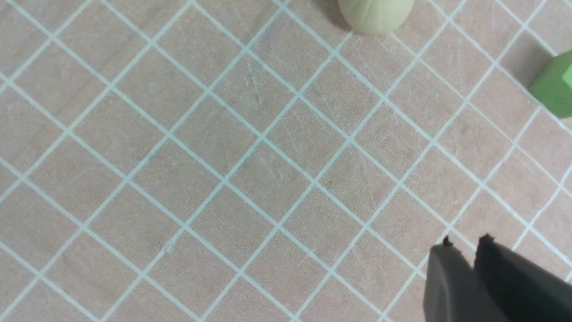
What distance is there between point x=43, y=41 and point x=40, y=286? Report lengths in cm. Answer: Approximately 16.0 centimeters.
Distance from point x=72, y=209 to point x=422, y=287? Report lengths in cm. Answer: Approximately 24.9 centimeters.
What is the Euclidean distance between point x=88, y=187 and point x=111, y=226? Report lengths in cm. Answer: Approximately 3.0 centimeters.
